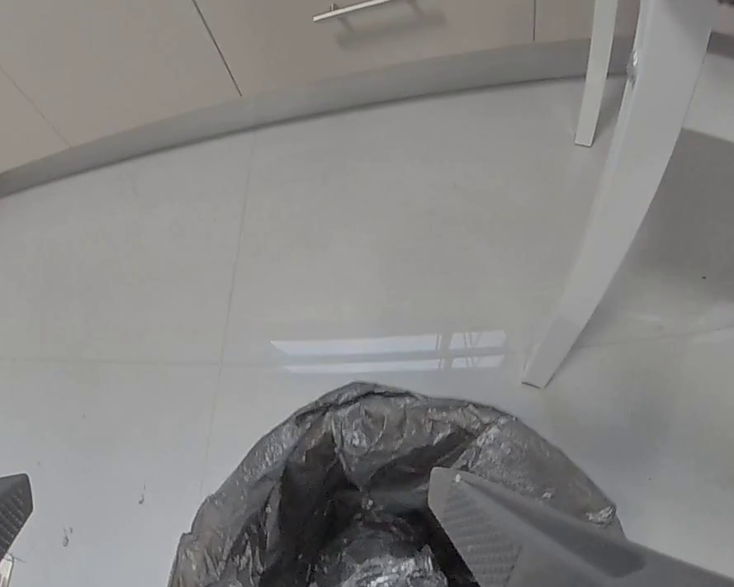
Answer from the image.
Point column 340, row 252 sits 59.3cm from the camera.
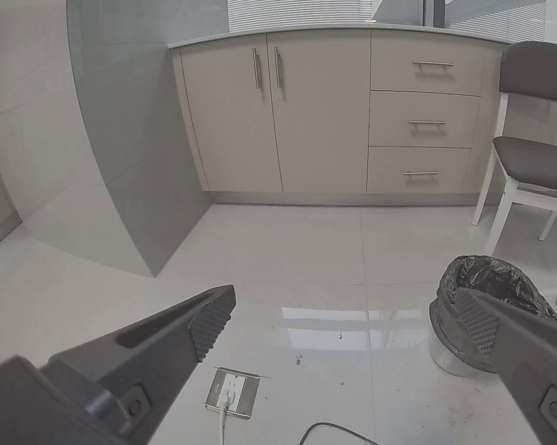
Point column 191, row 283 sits 87.8cm from the camera.
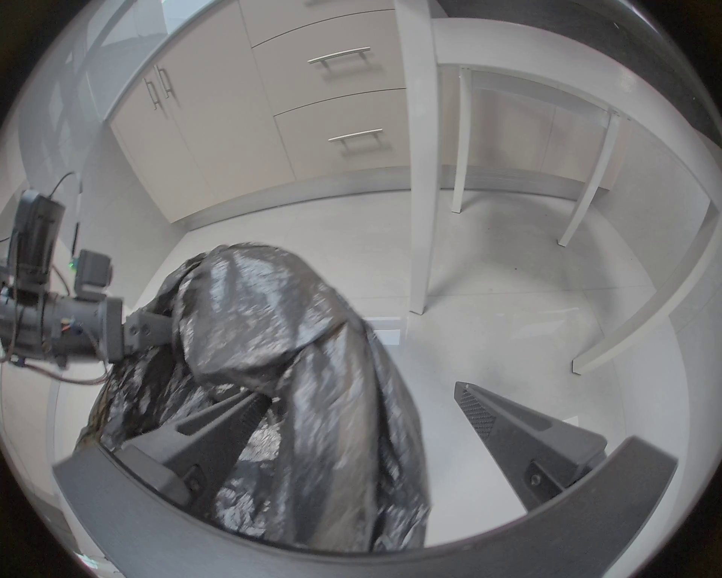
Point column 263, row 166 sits 55.1cm from the camera.
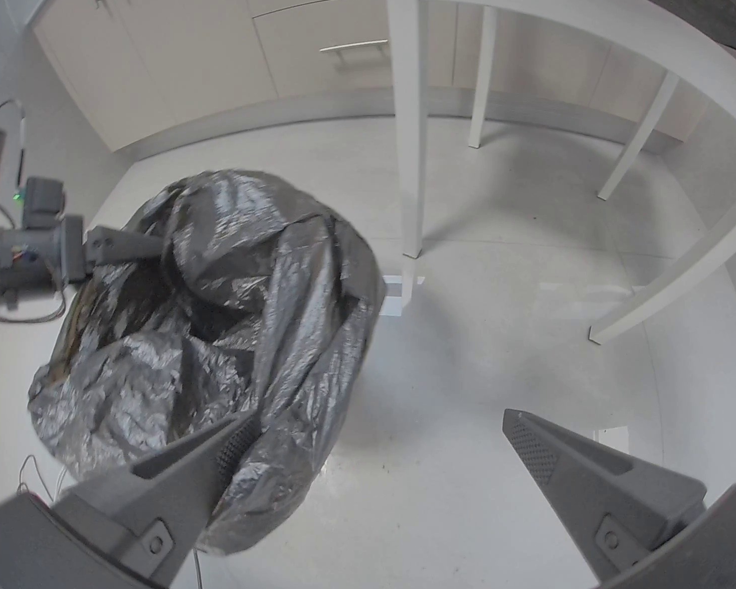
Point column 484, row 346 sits 35.1cm from the camera.
